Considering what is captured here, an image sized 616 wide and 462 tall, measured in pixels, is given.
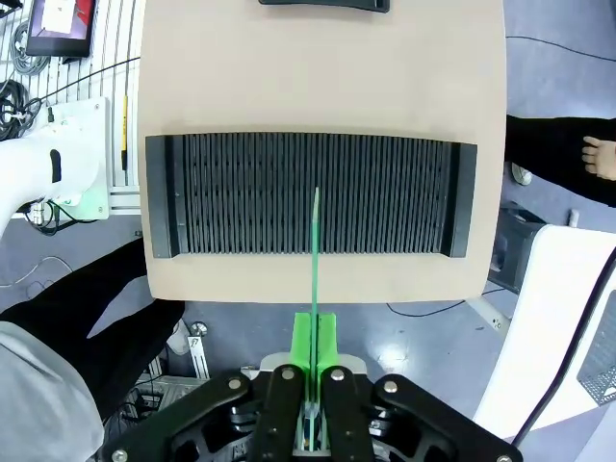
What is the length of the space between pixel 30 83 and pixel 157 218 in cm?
52.2

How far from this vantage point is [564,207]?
1.50m

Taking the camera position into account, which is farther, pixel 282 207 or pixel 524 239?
pixel 524 239

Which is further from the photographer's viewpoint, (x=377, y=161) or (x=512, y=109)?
(x=512, y=109)

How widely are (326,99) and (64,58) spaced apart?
1.894 feet

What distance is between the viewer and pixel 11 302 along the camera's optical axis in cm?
144.9

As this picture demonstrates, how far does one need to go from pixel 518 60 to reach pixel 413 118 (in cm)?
133.6

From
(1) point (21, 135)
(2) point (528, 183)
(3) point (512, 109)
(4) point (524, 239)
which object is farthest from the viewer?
(2) point (528, 183)

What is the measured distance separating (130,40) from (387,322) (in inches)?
60.36

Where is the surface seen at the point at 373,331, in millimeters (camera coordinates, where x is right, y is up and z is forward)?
(328, -447, 1625)

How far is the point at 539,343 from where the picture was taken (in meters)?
0.65

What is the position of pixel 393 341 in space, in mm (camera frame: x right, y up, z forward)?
(435, -509, 1651)

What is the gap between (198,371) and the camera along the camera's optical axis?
1.50 metres

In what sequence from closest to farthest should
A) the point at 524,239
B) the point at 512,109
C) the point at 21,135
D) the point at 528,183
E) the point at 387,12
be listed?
the point at 387,12, the point at 21,135, the point at 524,239, the point at 512,109, the point at 528,183

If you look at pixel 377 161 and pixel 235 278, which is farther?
pixel 235 278

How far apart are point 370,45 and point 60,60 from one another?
0.64 meters

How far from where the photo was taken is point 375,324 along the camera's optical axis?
1.61m

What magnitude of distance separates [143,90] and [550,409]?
1.23 m

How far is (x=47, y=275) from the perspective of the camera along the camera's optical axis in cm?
142.5

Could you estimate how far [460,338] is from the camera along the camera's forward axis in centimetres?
169.0

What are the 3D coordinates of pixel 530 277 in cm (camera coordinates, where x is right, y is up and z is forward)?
(45.6, -7.6, 59.6)

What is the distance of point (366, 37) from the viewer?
1.480 feet

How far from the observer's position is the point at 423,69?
46.9 cm
